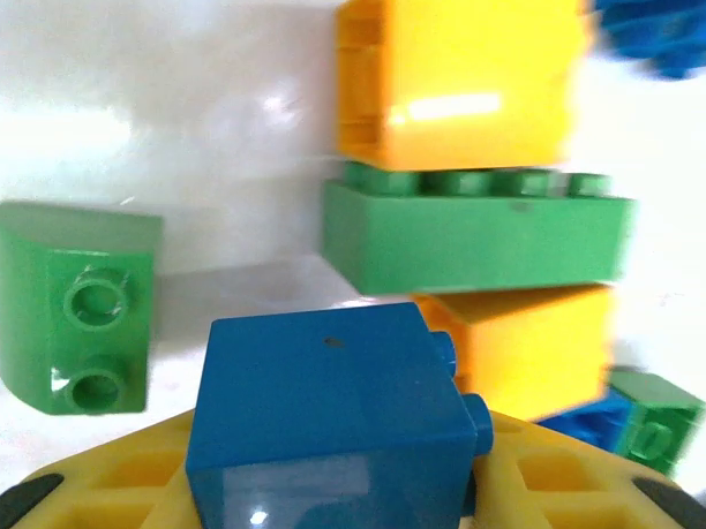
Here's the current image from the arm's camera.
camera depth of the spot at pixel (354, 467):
6.2 cm
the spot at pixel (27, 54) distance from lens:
8.4 cm
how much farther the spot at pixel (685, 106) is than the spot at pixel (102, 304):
6.3 cm
